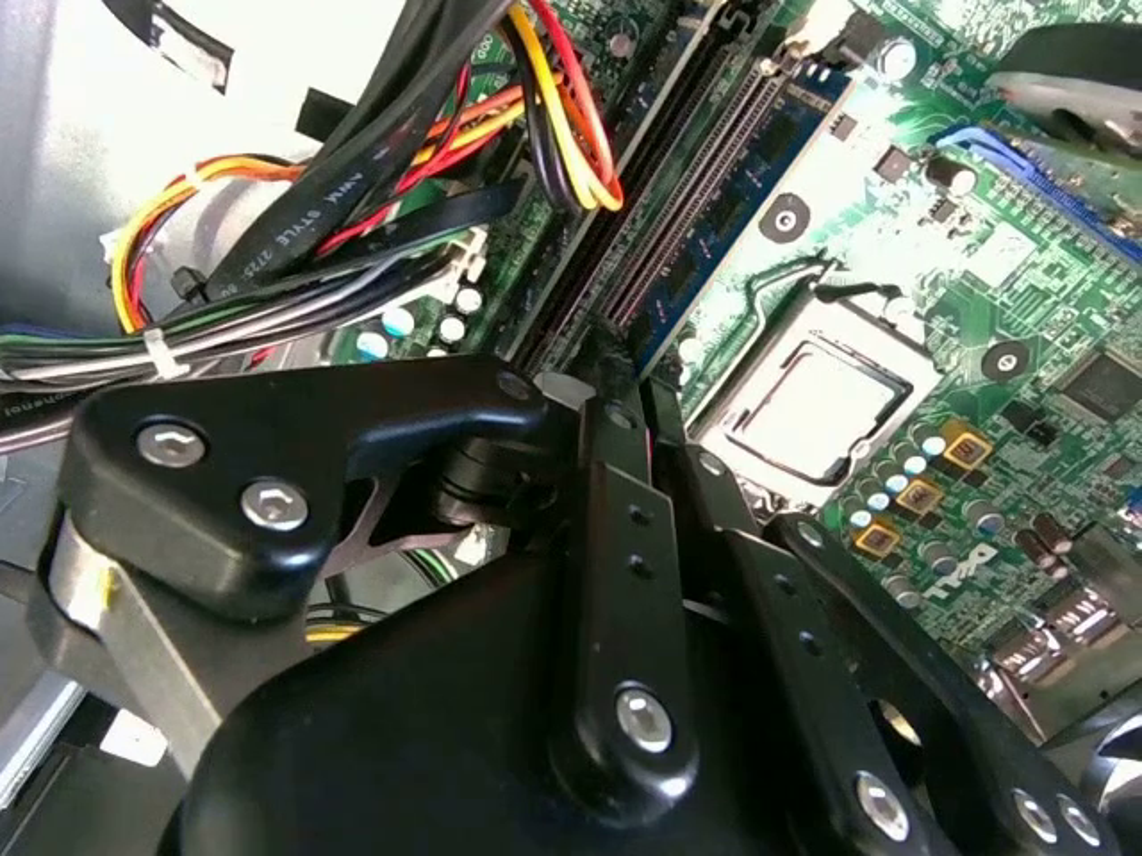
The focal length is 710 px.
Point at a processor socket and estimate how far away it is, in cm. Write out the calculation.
Pixel: (830, 382)
Opposite edges: (749, 480), (881, 323)
Apparent span = √((881 − 749)² + (480 − 323)²) = 205 px
Real span ≈ 5.4 cm
Depth = focal length × real span ÷ apparent span = 710 × 5.4 ÷ 205 = 18.7 cm
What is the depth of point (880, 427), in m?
0.190
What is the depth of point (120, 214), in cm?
18.7
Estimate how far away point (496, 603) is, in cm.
7.8
